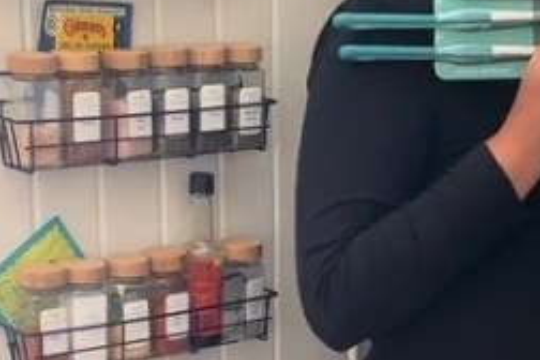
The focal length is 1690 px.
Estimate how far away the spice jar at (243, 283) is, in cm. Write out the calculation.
Endpoints: (246, 238), (246, 342)
True size ≈ 12.1 cm
Size in pixels = 342 - 238 = 104 px
Depth = focal length × true size / size in pixels = 1690 × 12.1 / 104 = 196.6 cm
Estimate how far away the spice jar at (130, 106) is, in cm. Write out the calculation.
Endpoints: (124, 50), (132, 162)
True size ≈ 11.9 cm
Size in pixels = √((132 - 124)² + (162 - 50)²) = 112 px
Depth = focal length × true size / size in pixels = 1690 × 11.9 / 112 = 179.6 cm
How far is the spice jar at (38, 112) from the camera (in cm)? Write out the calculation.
Endpoints: (31, 51), (40, 171)
True size ≈ 12.4 cm
Size in pixels = √((40 - 31)² + (171 - 51)²) = 120 px
Depth = focal length × true size / size in pixels = 1690 × 12.4 / 120 = 174.6 cm
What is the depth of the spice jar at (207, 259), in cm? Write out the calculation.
Endpoints: (205, 170), (205, 349)
True size ≈ 20.3 cm
Size in pixels = 349 - 170 = 179 px
Depth = focal length × true size / size in pixels = 1690 × 20.3 / 179 = 191.7 cm
